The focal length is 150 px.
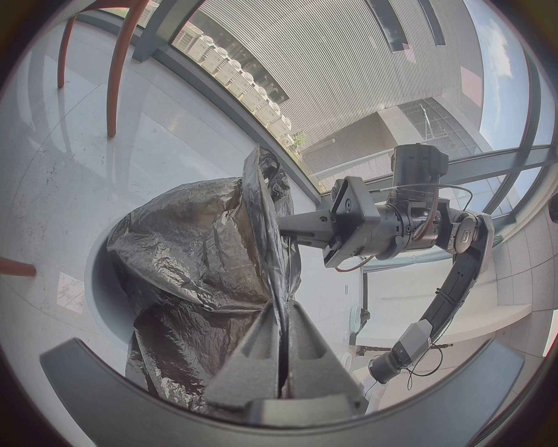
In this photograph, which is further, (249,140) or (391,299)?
(391,299)

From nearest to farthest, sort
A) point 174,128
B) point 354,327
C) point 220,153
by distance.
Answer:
point 174,128 → point 220,153 → point 354,327

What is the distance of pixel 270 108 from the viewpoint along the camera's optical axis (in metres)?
0.661

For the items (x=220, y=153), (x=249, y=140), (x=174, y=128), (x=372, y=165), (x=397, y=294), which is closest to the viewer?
(x=174, y=128)

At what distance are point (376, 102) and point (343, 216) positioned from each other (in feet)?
2.825

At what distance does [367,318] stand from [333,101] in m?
2.959

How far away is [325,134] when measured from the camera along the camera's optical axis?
775 mm

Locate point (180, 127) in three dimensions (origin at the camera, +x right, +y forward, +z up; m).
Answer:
(-0.362, 0.433, 0.355)

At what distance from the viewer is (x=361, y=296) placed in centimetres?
257.9

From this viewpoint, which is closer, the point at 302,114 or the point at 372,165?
the point at 302,114

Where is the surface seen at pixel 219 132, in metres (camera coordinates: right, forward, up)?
(-0.264, 0.577, 0.402)

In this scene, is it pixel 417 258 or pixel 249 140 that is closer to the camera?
pixel 249 140

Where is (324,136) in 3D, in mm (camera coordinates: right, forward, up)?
(262, 786, 512)

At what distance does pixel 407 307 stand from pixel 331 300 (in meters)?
2.312

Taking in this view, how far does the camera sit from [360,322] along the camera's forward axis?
199.9cm

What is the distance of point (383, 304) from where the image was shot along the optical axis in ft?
7.968

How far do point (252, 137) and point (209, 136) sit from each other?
269 millimetres

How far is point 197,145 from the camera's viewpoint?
1.603 ft

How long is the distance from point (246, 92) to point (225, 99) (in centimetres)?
11.4

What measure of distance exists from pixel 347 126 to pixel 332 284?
127.9 cm

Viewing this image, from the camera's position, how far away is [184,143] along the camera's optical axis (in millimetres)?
447

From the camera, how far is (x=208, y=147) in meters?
0.527

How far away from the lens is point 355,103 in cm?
58.5
